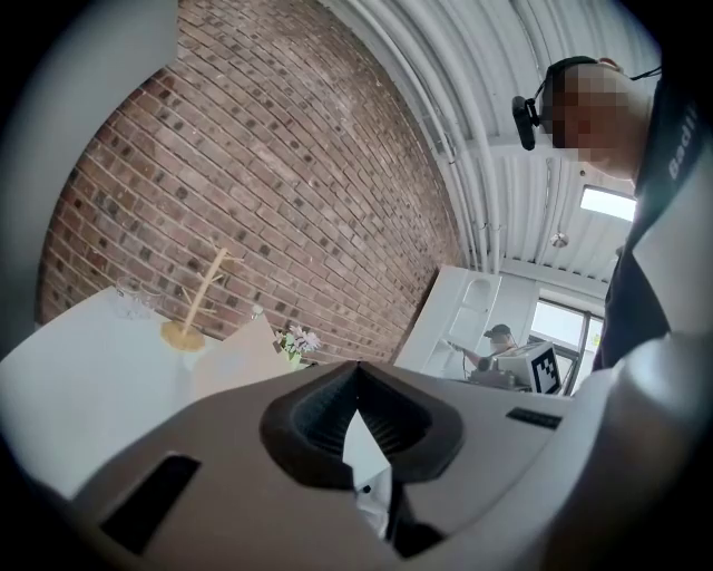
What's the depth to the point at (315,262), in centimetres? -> 76.8 cm.
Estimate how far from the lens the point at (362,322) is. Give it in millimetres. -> 1084 mm.
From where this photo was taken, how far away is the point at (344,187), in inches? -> 30.0 in.
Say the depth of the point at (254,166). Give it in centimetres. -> 49.7 cm.
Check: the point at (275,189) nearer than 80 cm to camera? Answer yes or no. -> Yes.
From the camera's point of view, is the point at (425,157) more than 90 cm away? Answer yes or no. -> Yes.
